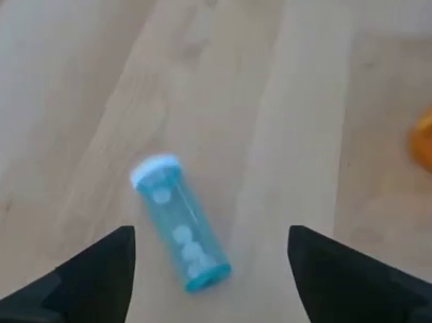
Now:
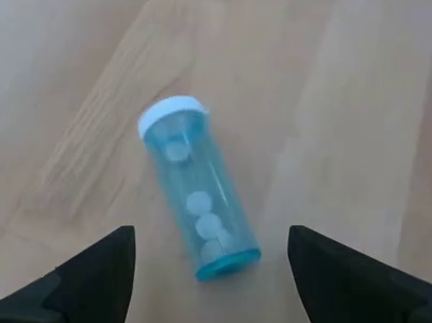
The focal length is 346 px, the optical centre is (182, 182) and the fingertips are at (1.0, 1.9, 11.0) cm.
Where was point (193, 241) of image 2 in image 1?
[181, 264]
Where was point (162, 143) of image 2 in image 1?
[150, 191]
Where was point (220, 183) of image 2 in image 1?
[196, 218]
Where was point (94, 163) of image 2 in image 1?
[98, 208]
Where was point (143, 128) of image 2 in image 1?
[135, 180]
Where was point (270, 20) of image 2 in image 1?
[223, 83]
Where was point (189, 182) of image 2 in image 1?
[174, 218]
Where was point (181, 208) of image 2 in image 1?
[169, 239]
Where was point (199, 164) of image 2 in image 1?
[179, 204]
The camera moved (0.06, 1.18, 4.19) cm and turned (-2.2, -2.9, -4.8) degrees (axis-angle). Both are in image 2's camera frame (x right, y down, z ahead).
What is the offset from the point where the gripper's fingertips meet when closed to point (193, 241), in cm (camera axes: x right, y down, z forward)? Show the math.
In image 1: (181, 264)
Lens distortion: small
Without the rotation = (181, 264) rotated by (2.2, 2.9, 4.8) degrees = (192, 251)
Shift in y = 251 - 241 = 10 px
Pixels from centre = 251 - 182 = 69 px
Depth = (focal length * move down - pixels from centre * move ahead) / shift = (346 * 1.18 - 69 * 4.19) / 10 = (408.28 - 289.11) / 10 = 119.17 / 10 = 11.9 cm
Right of the camera = (x - centre x) * depth / focal length = (193 - 182) * 11.9 / 346 = 0.4 cm
Down from the camera = (y - centre y) * depth / focal length = (241 - 182) * 11.9 / 346 = 2.0 cm
From the fingertips = (right, down, depth) - fingertips = (0.4, 2.0, 11.9) - (1.0, 1.9, 11.0) = (-0.6, 0.1, 0.9) cm
Between the fingers? maybe
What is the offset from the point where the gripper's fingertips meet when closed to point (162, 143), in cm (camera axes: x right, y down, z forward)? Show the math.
In image 1: (150, 191)
Lens distortion: small
Without the rotation = (150, 191) rotated by (2.2, 2.9, 4.8) degrees = (167, 176)
Shift in y = 176 - 143 = 33 px
Pixels from centre = 176 - 182 = -6 px
Depth = (focal length * move down - pixels from centre * move ahead) / shift = (346 * 1.18 - (-6) * 4.19) / 33 = (408.28 - (-25.14)) / 33 = 433.42 / 33 = 13.1 cm
Right of the camera = (x - centre x) * depth / focal length = (162 - 182) * 13.1 / 346 = -0.8 cm
Down from the camera = (y - centre y) * depth / focal length = (143 - 182) * 13.1 / 346 = -1.5 cm
From the fingertips = (right, down, depth) - fingertips = (-0.8, -1.5, 13.1) - (1.0, 1.9, 11.0) = (-1.8, -3.4, 2.1) cm
Between the fingers? no
